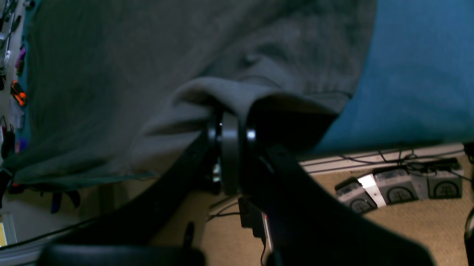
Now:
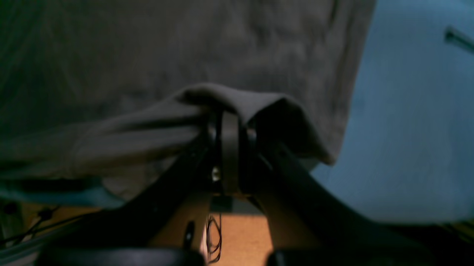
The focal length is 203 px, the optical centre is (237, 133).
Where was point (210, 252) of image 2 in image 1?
hidden
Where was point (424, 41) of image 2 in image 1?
out of view
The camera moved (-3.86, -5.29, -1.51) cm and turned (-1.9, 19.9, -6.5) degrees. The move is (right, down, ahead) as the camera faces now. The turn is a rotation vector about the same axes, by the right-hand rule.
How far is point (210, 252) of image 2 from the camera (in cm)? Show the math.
In image 1: hidden, so can't triangulate
Depth ~ 92.1 cm
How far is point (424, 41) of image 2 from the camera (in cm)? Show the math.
In image 1: out of view, so can't triangulate
Depth ~ 15.1 cm
